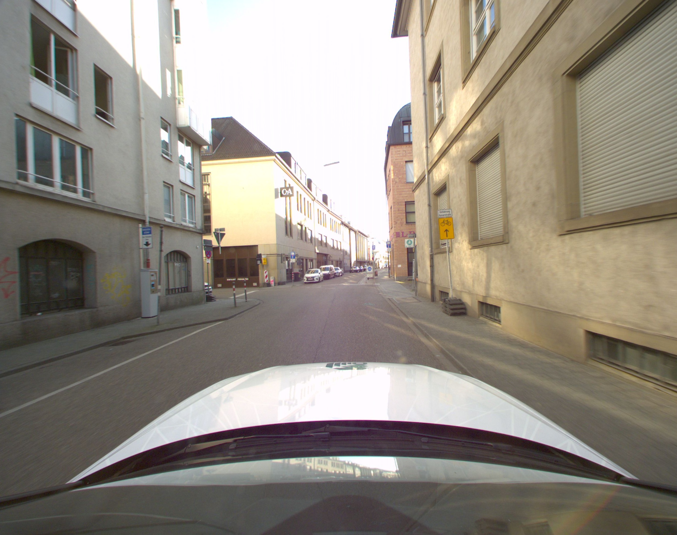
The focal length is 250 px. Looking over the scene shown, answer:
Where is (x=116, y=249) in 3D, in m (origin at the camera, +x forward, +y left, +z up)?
(8.09, 7.26, 0.51)

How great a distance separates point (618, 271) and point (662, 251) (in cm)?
47

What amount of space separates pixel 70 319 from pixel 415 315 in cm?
931

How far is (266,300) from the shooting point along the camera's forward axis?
13457 millimetres

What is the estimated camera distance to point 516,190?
4697mm

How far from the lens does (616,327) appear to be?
297 cm

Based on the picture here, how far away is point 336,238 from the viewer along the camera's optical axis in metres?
53.1

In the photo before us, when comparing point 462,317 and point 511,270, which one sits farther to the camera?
point 462,317

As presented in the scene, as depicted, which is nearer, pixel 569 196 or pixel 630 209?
pixel 630 209

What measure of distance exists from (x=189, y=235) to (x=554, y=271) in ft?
43.2

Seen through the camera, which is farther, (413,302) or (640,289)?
(413,302)

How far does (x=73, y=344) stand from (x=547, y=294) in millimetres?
9902

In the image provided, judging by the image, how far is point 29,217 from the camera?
589 cm

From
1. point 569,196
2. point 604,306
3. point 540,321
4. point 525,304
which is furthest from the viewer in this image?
point 525,304

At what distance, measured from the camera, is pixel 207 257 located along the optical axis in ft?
45.7

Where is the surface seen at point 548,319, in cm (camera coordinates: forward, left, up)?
(403, -327, -85)

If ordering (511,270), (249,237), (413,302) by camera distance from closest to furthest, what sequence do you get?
1. (511,270)
2. (413,302)
3. (249,237)

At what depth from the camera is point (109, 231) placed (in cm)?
791

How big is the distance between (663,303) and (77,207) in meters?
11.6

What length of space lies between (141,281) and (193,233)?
3892 millimetres

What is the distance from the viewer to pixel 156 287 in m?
7.30

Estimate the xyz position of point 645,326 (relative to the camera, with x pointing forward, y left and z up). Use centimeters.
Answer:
(270, -322, -64)

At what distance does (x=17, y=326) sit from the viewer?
5604 millimetres
